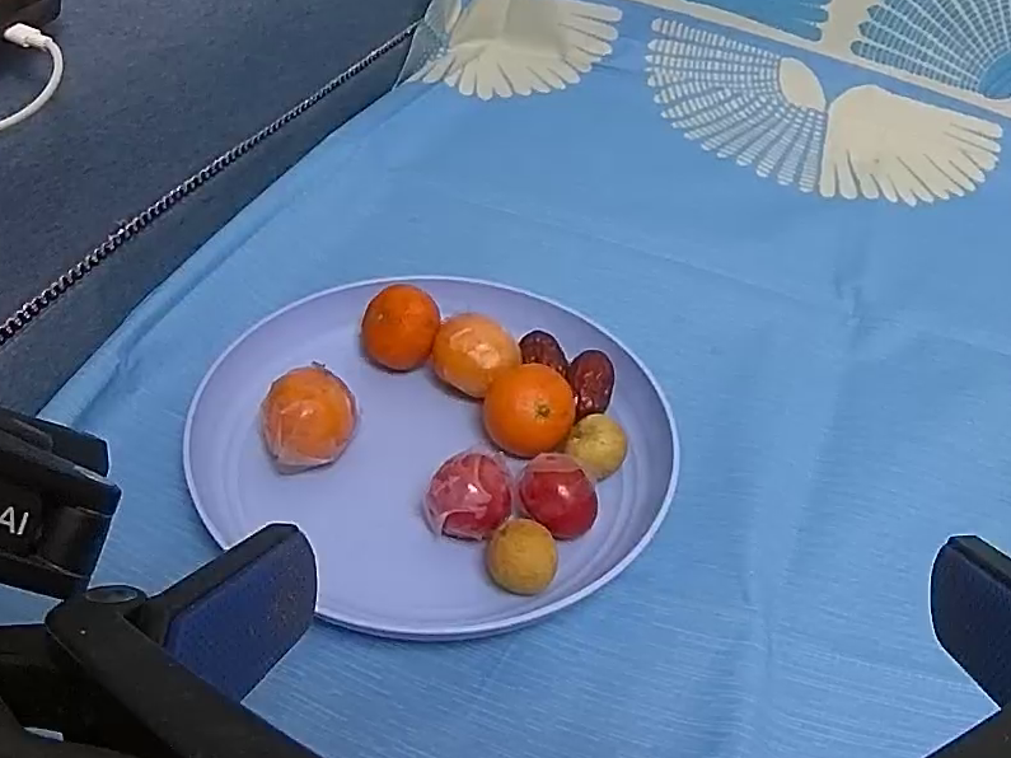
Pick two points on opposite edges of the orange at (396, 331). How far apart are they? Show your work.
True size ≈ 3.8 cm
Edge pixels: (387, 367), (410, 285)
Size in pixels = √((410 − 387)² + (367 − 285)²) = 85 px
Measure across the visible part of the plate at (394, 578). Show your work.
True size ≈ 19.9 cm
Edge pixels: (183, 458), (677, 458)
Size in pixels = 677 − 183 = 494 px
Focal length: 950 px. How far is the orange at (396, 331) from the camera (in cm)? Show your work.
Depth = focal length × true size ÷ size in pixels = 950 × 3.8 ÷ 85 = 42.5 cm
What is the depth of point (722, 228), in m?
0.567
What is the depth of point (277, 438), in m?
0.363
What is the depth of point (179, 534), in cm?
33.7
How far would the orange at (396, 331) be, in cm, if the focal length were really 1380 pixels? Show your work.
Depth = focal length × true size ÷ size in pixels = 1380 × 3.8 ÷ 85 = 61.7 cm
